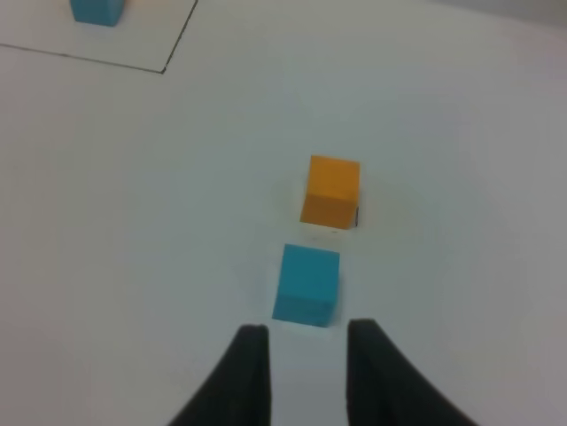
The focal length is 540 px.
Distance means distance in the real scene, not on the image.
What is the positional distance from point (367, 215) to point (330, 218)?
39 mm

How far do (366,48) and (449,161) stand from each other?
0.554ft

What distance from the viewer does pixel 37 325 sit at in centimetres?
35.7

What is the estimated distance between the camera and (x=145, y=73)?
1.695ft

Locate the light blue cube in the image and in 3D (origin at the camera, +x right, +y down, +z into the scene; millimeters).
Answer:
(306, 284), at (14, 47, 361)

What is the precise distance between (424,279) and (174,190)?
210 millimetres

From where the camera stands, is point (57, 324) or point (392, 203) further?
point (392, 203)

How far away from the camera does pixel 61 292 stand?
37.3 cm

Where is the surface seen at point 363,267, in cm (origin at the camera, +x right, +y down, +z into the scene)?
(6.0, 4.1, 41.6)

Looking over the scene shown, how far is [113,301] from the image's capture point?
374mm

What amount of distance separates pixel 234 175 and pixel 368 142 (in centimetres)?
13.2

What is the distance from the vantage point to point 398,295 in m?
0.405

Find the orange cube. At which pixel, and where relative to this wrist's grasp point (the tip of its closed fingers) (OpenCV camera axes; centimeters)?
(331, 191), offset (3.3, -4.7, 28.9)

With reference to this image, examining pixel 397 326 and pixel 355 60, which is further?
pixel 355 60

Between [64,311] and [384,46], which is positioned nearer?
[64,311]

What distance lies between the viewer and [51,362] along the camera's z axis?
34.4 cm

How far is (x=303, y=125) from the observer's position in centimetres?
50.1

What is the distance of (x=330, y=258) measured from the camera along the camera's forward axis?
0.374 m

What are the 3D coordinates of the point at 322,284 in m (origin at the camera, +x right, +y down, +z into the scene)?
(0.025, 0.047, 0.362)
